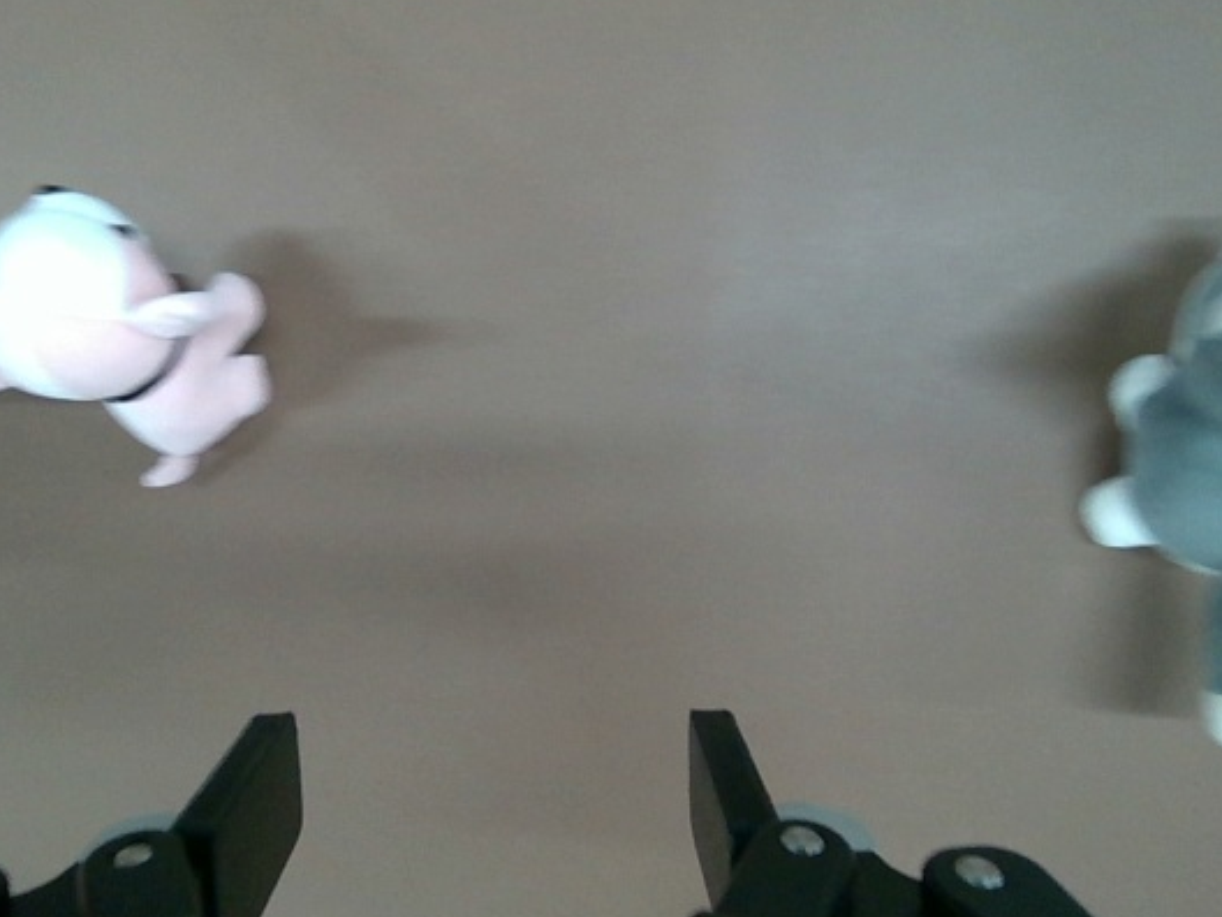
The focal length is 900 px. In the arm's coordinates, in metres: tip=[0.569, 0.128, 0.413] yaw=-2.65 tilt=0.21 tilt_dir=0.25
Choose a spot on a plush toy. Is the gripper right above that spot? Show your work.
Plush toy: at (75, 311)
Spot straight below the gripper: (662, 469)
Offset right in the image ~ -0.288 m
Offset up in the image ~ 0.098 m
Image right, in the arm's axes = (cos(yaw), sin(yaw)) = (cos(-2.65), sin(-2.65)) = (-0.882, -0.472)
Image up, in the arm's axes = (-sin(yaw), cos(yaw)) = (0.472, -0.882)
Move = offset right * image right + offset up * image up = -0.288 * (-0.882, -0.472) + 0.098 * (0.472, -0.882) = (0.300, 0.049) m
Target = tip + move = (0.569, 0.128) + (0.300, 0.049) = (0.869, 0.177) m
Length of the move = sqrt(0.300**2 + 0.049**2) = 0.304 m
Lined up (within 0.02 m)? 0.304 >= 0.02, so no
